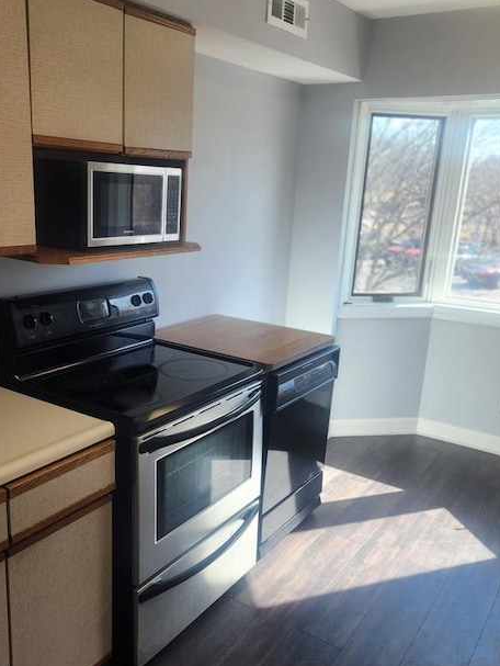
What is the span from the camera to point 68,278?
2.33 m

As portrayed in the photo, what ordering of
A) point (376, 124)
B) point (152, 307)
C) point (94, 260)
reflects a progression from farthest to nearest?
point (376, 124) → point (152, 307) → point (94, 260)

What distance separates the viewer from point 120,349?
2428 millimetres

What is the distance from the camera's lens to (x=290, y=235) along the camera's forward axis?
3.81 meters

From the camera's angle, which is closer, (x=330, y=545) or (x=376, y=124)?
(x=330, y=545)

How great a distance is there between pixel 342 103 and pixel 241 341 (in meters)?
1.67

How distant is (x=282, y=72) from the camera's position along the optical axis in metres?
3.20

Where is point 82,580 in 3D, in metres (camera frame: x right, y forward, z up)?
(-0.50, 1.78, -0.74)

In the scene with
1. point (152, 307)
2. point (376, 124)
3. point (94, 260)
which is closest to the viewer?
point (94, 260)

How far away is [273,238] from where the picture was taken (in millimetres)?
3641

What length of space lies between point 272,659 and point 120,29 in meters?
2.17

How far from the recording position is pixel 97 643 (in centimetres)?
188

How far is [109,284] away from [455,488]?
7.33 ft

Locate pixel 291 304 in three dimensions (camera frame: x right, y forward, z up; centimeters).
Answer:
(26, 391, 18)

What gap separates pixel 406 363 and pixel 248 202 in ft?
5.03

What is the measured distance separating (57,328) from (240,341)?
0.87 meters

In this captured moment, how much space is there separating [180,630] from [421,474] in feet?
6.25

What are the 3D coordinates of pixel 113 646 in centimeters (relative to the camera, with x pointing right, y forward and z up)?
(-45, 198, -104)

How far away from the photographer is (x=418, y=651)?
2198 mm

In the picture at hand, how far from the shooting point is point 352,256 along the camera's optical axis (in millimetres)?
3844

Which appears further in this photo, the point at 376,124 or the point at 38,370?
the point at 376,124

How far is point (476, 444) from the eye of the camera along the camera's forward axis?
155 inches
